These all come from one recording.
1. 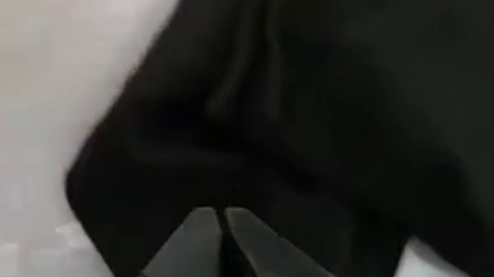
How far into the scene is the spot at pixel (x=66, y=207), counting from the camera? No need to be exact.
207 mm
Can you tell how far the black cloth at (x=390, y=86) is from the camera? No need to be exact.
196 mm
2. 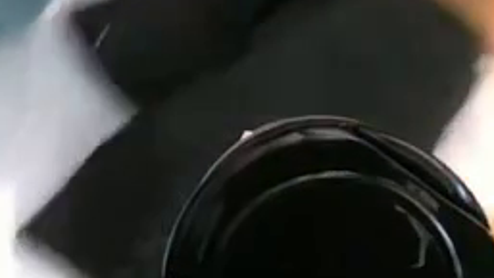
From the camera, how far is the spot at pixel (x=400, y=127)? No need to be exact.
298 mm
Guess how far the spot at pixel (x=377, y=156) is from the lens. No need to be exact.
83 mm
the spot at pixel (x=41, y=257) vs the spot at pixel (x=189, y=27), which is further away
the spot at pixel (x=189, y=27)
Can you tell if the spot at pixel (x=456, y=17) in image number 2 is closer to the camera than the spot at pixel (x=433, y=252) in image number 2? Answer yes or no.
no
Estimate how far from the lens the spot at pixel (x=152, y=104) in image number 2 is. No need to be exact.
325 mm
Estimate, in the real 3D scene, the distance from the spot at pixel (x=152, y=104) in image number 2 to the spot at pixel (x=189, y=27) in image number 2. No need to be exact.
54 mm
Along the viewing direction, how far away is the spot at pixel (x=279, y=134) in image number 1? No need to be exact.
197 mm
